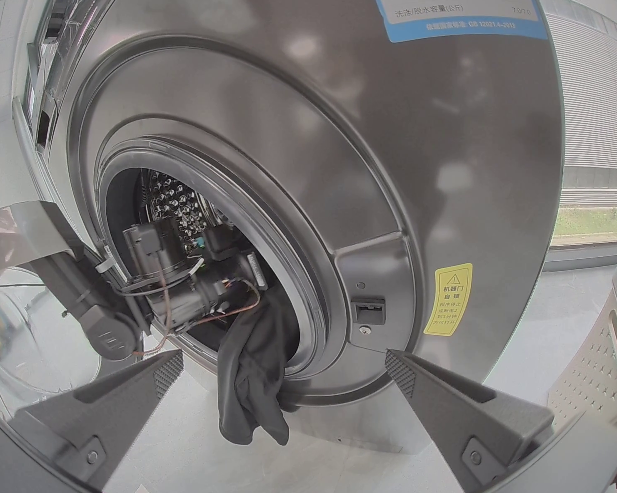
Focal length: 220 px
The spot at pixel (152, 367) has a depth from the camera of 6 centimetres.
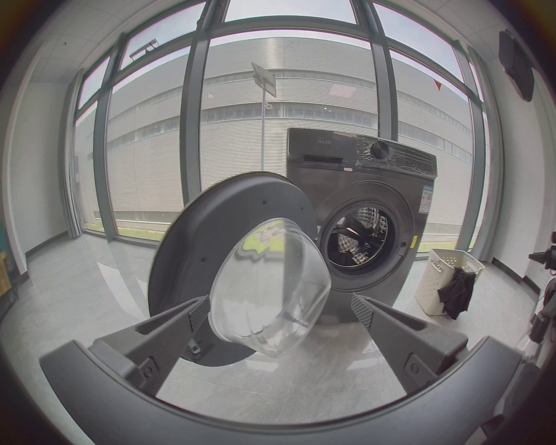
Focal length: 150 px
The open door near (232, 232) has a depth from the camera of 21 centimetres.
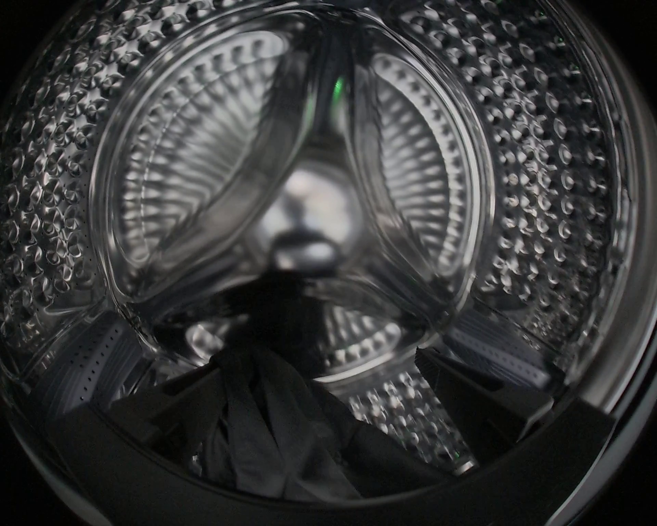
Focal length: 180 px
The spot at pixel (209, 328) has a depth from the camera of 17 centimetres.
